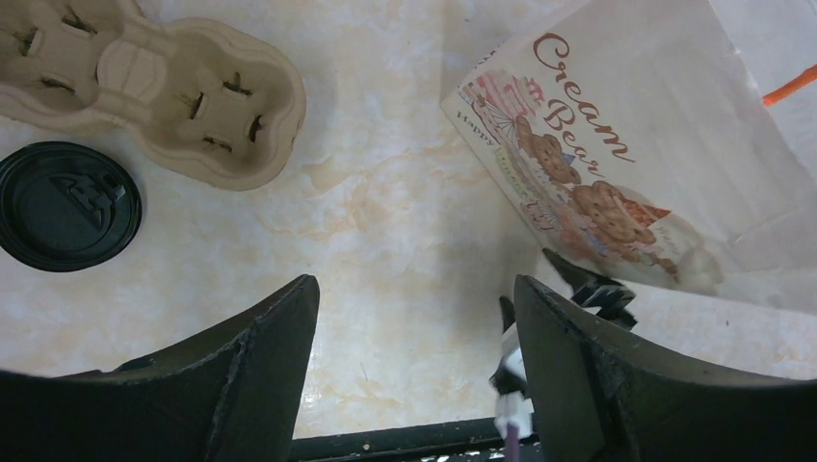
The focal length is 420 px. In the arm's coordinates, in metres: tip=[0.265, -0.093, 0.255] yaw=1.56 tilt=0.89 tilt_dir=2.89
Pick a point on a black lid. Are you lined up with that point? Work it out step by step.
Black lid: at (69, 192)
Where the gripper would land, going straight down: (343, 248)
Error right in the picture ≈ -0.203 m
Error up in the picture ≈ 0.046 m
Picture right, in the arm's axes = (cos(yaw), sin(yaw)) = (cos(1.56), sin(1.56)) = (0.011, 1.000)
Picture up, in the arm's axes = (-sin(yaw), cos(yaw)) = (-1.000, 0.011)
Move = error right × picture right + error up × picture up = -0.203 × (0.011, 1.000) + 0.046 × (-1.000, 0.011) = (-0.048, -0.202) m
New position = tip + move = (0.265, -0.093) + (-0.048, -0.202) = (0.217, -0.295) m
Length of the move = √((-0.048)² + (-0.202)²) = 0.208 m
Lined up (within 0.02 m)? 0.208 ≥ 0.02, so no
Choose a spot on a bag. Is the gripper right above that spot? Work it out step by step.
Bag: at (611, 117)
Where the gripper would land, going straight down: (343, 248)
Error right in the picture ≈ 0.120 m
Error up in the picture ≈ 0.078 m
Picture right, in the arm's axes = (cos(yaw), sin(yaw)) = (cos(1.56), sin(1.56)) = (0.011, 1.000)
Picture up, in the arm's axes = (-sin(yaw), cos(yaw)) = (-1.000, 0.011)
Move = error right × picture right + error up × picture up = 0.120 × (0.011, 1.000) + 0.078 × (-1.000, 0.011) = (-0.077, 0.121) m
New position = tip + move = (0.265, -0.093) + (-0.077, 0.121) = (0.188, 0.028) m
Length of the move = √((-0.077)² + 0.121²) = 0.143 m
Lined up (within 0.02 m)? 0.143 ≥ 0.02, so no
